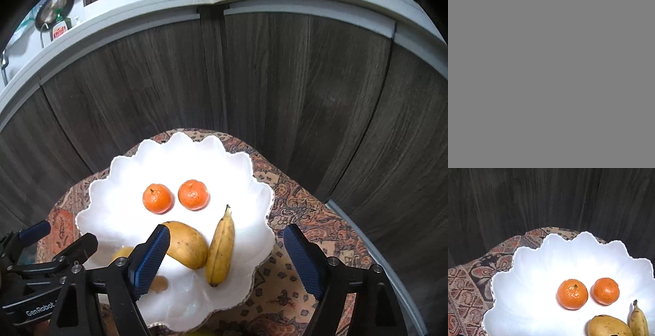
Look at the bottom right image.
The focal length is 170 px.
Q: If I'm looking through this camera, how far away is the white scalloped bowl at 528,321? A rough figure will do.
A: about 22 cm
Q: How far does the camera sit from the banana at 640,331? A rough figure will do.
A: about 20 cm
Q: How far away from the viewer does the surface at 626,293 sit? A rough figure will do.
A: about 27 cm
Q: Find which of the mango at 608,329 and the surface at 461,312 lies farther from the camera.
A: the surface at 461,312
Q: Of the two, the surface at 551,323 and the surface at 564,272, which one is farther back?
A: the surface at 564,272
Q: which is deeper the surface at 462,284 or the surface at 576,297
A: the surface at 462,284
